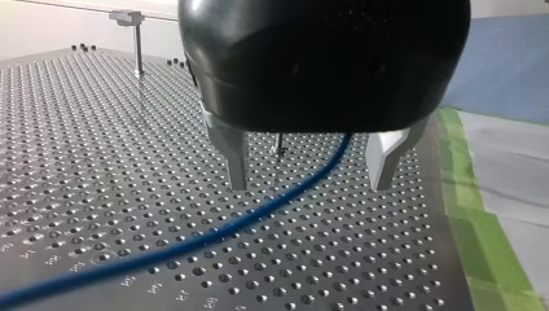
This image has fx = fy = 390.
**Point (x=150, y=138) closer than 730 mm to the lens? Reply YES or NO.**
YES

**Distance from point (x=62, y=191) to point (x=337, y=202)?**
259 mm

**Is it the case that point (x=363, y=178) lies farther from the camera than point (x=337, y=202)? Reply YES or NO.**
YES

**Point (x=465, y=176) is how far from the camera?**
480 mm

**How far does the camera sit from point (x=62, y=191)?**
365 mm

